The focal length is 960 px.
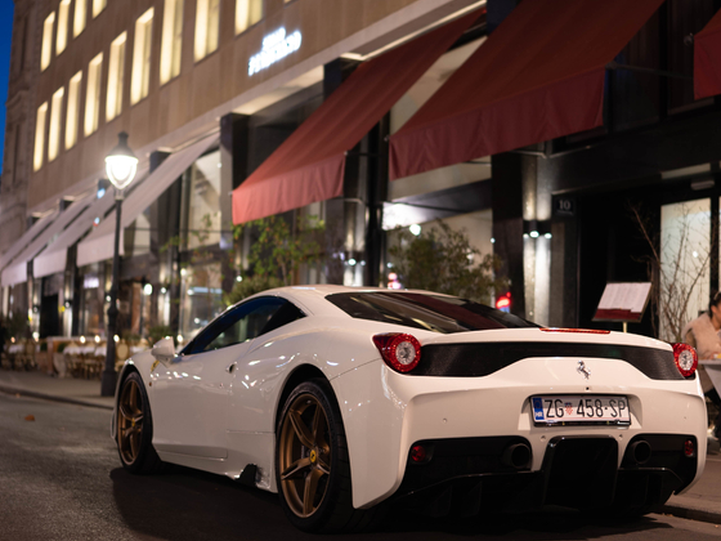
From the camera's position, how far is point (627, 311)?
32.6 feet

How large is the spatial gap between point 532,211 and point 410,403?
33.0ft

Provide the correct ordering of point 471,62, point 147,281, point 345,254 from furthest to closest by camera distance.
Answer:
point 147,281, point 345,254, point 471,62

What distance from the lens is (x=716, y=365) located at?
9131 mm

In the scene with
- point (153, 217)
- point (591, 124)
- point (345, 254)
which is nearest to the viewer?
point (591, 124)

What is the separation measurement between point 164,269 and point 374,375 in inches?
889

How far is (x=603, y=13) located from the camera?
36.4 ft

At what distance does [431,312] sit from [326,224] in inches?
519

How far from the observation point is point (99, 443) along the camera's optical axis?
379 inches

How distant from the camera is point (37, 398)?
56.9 ft

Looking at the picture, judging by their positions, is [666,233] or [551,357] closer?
[551,357]

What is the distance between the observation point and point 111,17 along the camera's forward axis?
103 ft

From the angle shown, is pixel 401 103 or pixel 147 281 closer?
pixel 401 103

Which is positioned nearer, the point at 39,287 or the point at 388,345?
the point at 388,345

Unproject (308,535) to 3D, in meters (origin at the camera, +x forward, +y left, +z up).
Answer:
(5.12, 0.28, -1.42)

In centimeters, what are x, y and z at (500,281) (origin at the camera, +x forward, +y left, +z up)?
(1300, -191, -15)

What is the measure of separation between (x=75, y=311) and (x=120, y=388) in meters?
28.4

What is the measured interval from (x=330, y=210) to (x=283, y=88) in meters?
3.59

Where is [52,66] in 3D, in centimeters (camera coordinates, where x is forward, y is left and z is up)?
(3840, 1234, 816)

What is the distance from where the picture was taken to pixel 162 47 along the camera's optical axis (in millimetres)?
26905

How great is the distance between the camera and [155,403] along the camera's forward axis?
280 inches

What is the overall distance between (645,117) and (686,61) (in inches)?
35.3

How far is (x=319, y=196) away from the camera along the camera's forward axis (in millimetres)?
14134
